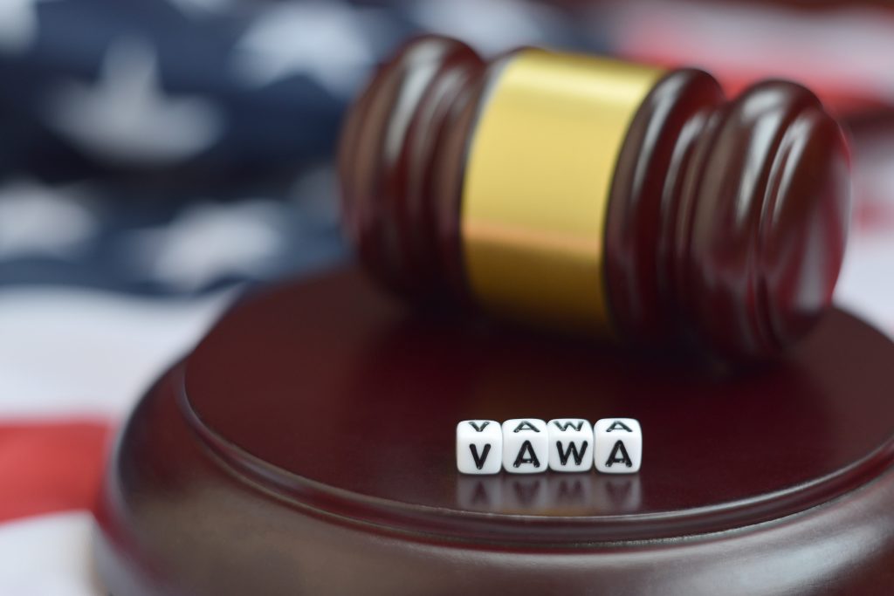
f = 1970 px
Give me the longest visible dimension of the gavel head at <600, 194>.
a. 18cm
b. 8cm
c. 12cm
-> b.
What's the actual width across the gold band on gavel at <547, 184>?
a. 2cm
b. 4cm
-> a.
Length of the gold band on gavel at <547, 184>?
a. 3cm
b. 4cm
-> b.
